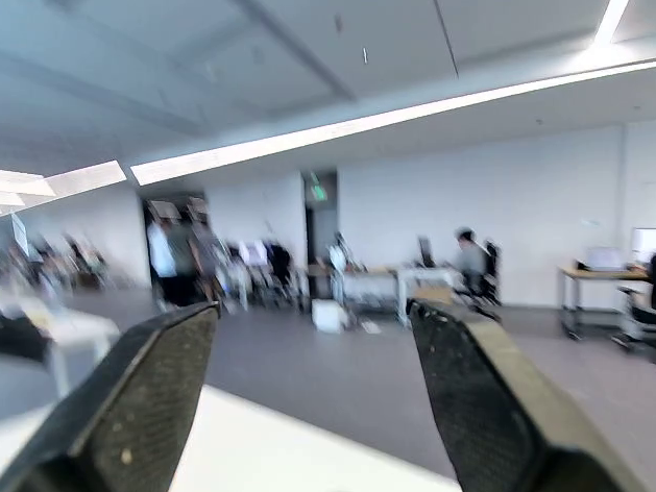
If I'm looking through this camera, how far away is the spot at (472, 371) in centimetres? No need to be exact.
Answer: 6 centimeters
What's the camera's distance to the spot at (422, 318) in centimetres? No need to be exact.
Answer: 9 centimeters
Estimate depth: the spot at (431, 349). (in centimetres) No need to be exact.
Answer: 8 centimeters
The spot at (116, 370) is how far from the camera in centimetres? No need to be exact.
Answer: 6 centimeters
